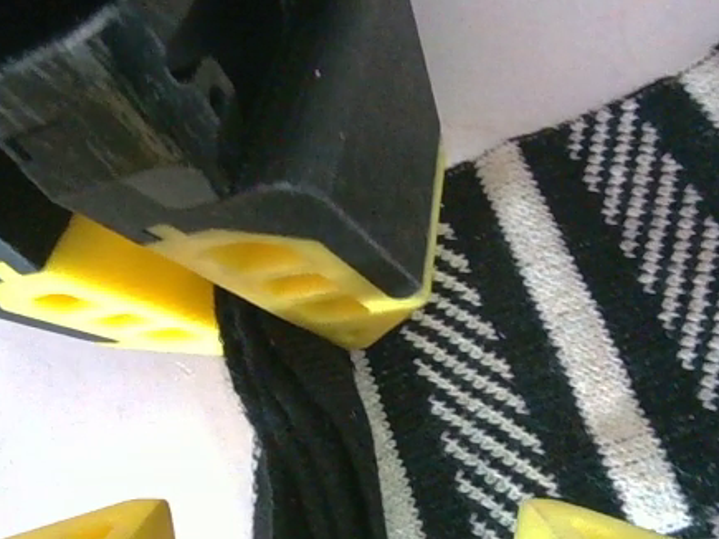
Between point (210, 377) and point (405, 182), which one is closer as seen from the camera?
point (405, 182)

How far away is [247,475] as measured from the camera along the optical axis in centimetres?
14.2

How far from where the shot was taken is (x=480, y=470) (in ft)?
0.43

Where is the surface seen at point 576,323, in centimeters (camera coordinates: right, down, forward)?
(4.5, 1.1, 13.5)

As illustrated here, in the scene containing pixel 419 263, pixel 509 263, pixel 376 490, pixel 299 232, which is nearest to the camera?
pixel 299 232

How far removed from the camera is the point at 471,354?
139 millimetres

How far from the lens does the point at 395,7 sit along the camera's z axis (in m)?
0.10

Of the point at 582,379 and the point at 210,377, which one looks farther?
the point at 210,377

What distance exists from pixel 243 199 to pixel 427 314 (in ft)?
0.27

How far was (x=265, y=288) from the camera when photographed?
9.3cm

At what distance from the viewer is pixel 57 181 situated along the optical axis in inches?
2.60

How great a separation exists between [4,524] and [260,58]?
5.50 inches

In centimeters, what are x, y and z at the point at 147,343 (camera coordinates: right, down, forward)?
(-4.2, 1.5, 12.8)

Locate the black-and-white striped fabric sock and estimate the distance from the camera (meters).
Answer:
(604, 352), 0.132 meters

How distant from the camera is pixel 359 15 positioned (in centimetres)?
8.7

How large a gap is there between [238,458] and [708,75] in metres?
0.13

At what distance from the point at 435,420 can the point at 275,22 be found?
8.8cm

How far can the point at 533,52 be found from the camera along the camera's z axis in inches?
6.19
